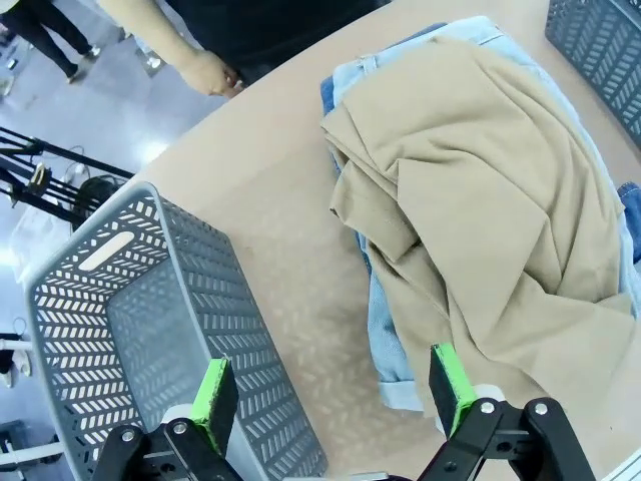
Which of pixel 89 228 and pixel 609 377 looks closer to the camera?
pixel 609 377

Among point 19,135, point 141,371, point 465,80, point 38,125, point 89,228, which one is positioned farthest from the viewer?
point 38,125

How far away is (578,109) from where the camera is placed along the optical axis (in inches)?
11.84

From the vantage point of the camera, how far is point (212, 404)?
0.104 meters

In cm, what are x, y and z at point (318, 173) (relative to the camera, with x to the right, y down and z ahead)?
(0.0, -6.9, 36.8)

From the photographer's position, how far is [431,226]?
0.657 feet

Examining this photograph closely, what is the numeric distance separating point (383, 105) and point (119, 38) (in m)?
2.646

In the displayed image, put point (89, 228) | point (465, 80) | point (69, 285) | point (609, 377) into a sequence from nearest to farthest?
point (609, 377) → point (465, 80) → point (89, 228) → point (69, 285)

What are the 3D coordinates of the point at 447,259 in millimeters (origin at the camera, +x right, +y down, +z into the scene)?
(72, 10, 197)

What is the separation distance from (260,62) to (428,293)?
50.4 cm

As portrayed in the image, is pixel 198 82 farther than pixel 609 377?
Yes

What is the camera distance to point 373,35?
1.265ft

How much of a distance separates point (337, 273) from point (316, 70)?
0.783 feet

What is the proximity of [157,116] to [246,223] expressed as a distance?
1604 mm

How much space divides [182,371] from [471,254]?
1.056 feet

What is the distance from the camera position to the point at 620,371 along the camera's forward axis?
24.4 centimetres

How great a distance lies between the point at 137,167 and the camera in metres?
1.617

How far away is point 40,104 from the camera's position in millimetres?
2183

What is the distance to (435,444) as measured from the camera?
285 millimetres

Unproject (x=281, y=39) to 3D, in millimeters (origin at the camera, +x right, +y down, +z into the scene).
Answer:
(-59, -318, 511)

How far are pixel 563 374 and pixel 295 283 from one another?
0.251 metres

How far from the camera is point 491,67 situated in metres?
0.202

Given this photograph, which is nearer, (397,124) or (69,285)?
(397,124)
